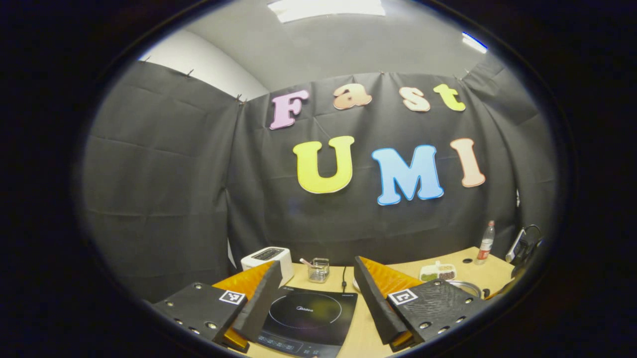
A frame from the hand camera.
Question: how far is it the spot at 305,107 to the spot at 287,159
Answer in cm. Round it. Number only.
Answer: 45

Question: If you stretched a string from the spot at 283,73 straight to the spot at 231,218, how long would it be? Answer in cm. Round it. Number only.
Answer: 252

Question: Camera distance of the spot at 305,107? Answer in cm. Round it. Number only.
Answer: 100

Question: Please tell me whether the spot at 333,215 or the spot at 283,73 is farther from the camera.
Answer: spot at 283,73

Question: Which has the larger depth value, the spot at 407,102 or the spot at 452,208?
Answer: spot at 407,102

